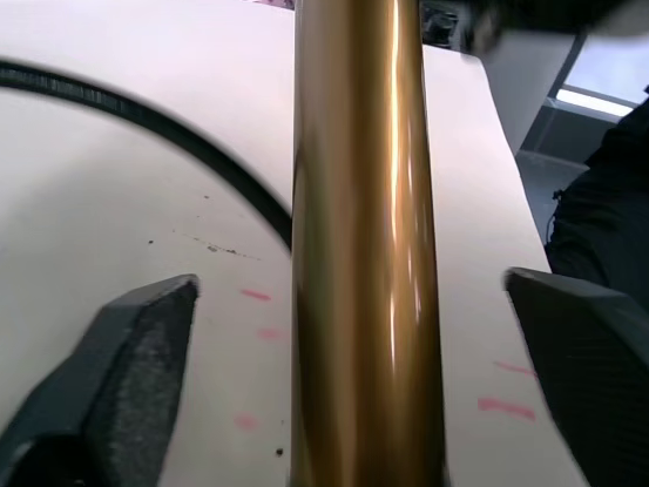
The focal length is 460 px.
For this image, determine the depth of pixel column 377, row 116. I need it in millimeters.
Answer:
about 88 mm
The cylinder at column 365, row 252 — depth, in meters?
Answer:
about 0.08 m
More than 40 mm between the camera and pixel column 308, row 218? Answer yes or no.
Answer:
yes
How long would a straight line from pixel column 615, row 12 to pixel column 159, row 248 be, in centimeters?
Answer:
about 17 cm
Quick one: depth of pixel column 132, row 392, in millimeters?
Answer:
about 65 mm
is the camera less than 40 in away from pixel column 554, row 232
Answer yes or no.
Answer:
yes
